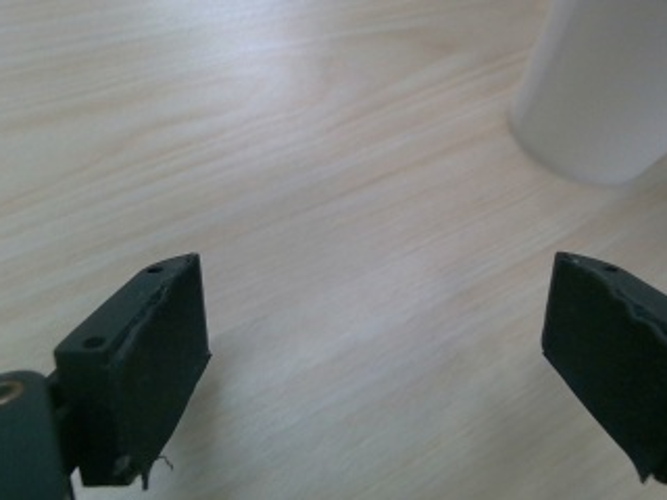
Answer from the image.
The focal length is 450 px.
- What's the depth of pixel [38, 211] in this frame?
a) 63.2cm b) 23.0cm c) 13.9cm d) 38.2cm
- c
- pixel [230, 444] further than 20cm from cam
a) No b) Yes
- a
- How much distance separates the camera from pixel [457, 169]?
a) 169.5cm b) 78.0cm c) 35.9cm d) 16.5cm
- d
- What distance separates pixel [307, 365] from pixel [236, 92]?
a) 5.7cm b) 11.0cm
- b
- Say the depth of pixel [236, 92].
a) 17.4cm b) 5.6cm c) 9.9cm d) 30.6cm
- a
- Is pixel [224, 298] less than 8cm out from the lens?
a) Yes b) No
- b
